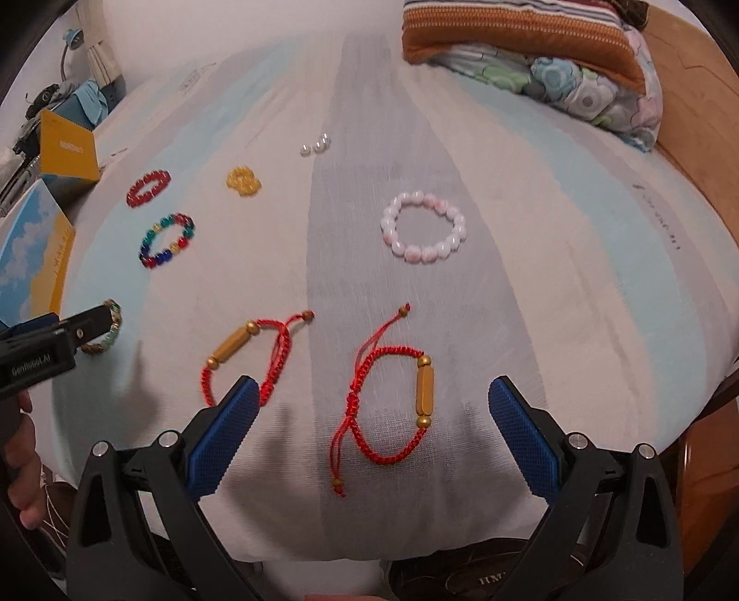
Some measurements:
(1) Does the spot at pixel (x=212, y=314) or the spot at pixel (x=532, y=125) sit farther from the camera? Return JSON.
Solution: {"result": "spot at pixel (x=532, y=125)"}
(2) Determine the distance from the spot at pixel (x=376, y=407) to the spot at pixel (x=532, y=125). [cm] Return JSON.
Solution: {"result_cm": 52.9}
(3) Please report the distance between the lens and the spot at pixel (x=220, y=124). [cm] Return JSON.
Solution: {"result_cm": 36.8}
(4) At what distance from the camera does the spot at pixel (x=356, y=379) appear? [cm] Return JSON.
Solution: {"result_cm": 16.1}
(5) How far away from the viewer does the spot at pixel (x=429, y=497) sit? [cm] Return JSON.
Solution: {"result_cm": 13.1}
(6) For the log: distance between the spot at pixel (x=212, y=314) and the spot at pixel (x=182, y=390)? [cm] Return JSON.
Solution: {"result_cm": 5.9}
